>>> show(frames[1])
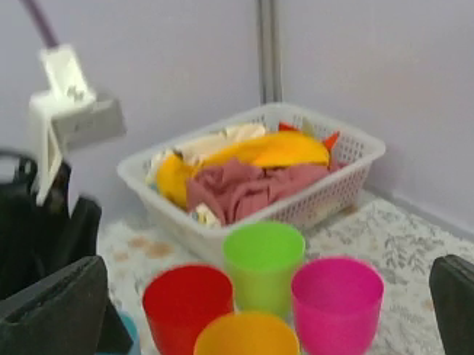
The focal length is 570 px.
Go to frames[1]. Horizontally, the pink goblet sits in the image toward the right.
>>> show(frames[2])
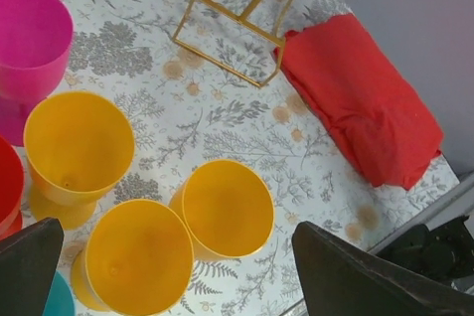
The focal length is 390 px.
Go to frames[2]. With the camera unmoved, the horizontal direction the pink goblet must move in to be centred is right.
